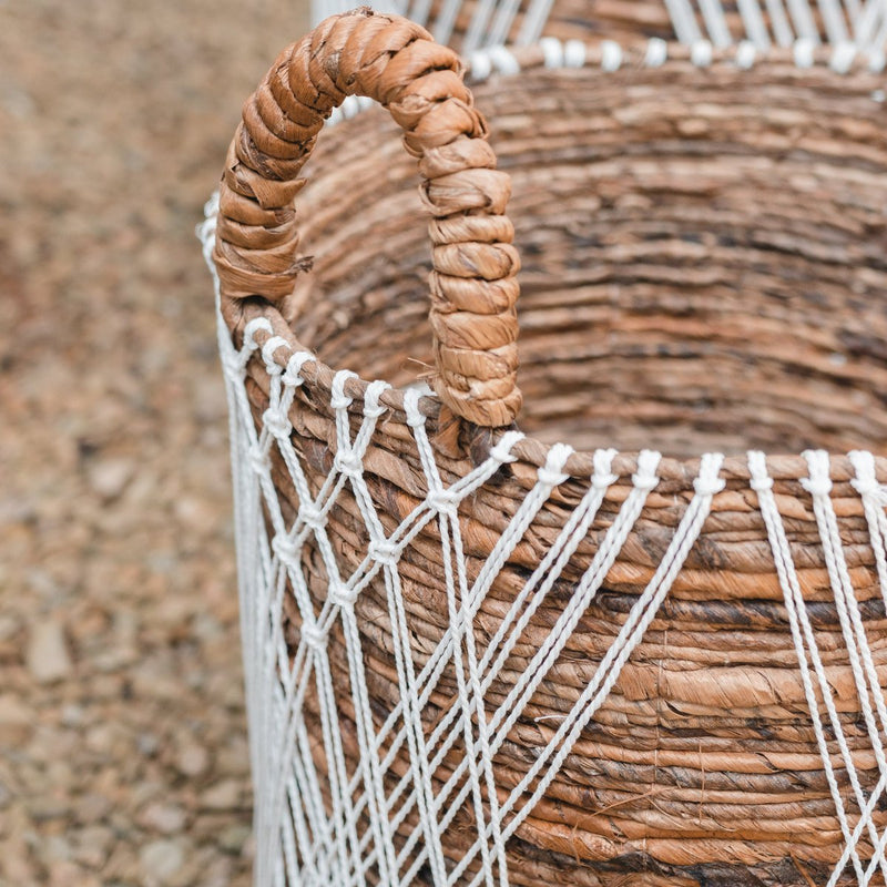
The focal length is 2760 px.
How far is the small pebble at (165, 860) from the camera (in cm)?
123.2
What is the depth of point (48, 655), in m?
1.439
